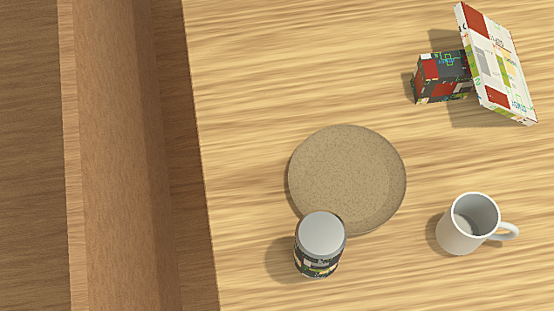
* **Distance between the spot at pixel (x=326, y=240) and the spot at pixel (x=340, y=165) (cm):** 19.6
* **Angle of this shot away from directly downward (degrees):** 24
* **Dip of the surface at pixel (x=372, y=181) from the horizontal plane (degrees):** 0
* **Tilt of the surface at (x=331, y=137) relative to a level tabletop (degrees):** 29
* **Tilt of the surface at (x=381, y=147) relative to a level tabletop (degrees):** 31
